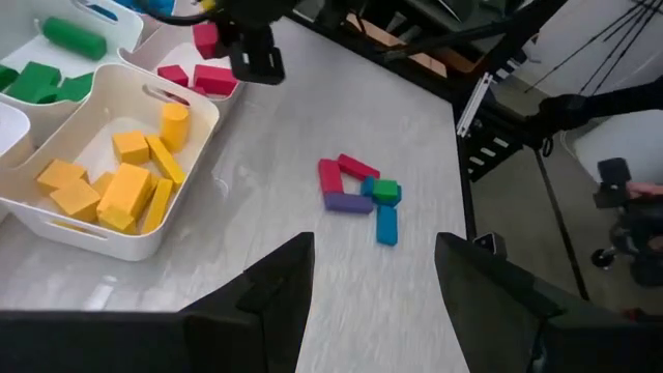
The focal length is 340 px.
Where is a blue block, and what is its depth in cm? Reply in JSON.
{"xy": [387, 217], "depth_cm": 52.4}
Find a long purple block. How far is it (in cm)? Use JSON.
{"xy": [342, 202], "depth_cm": 50.0}
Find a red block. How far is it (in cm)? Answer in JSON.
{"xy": [327, 165], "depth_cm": 52.6}
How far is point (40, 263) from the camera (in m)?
0.32
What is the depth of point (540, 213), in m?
2.18
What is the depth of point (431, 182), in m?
0.64
